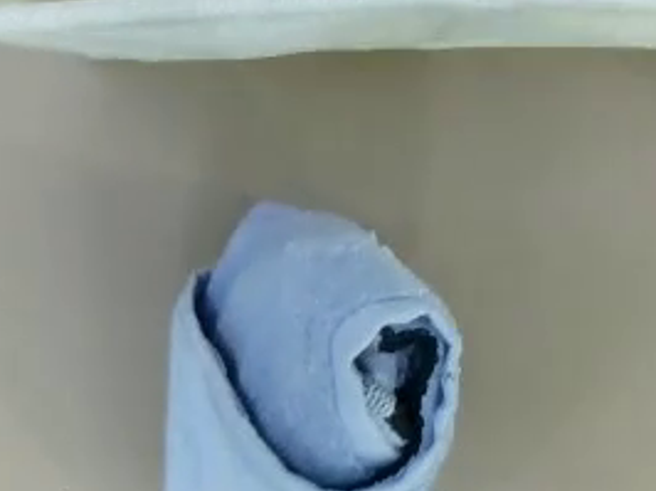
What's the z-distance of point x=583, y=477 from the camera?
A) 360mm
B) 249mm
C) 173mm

A

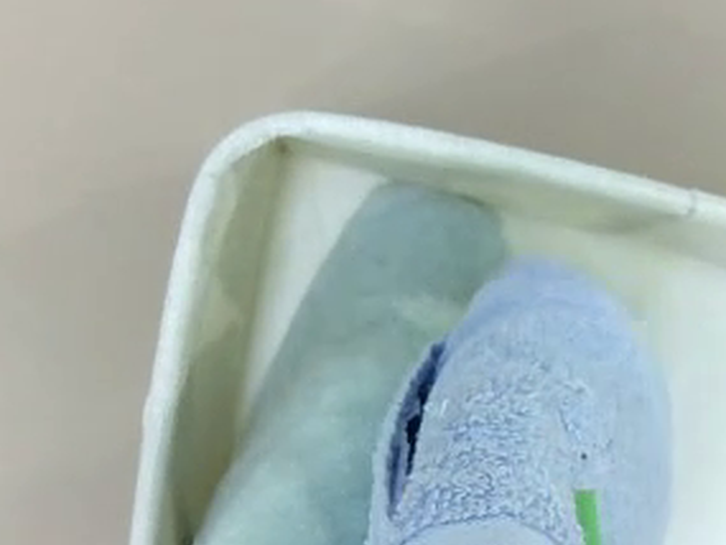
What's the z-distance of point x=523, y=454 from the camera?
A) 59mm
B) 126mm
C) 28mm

B

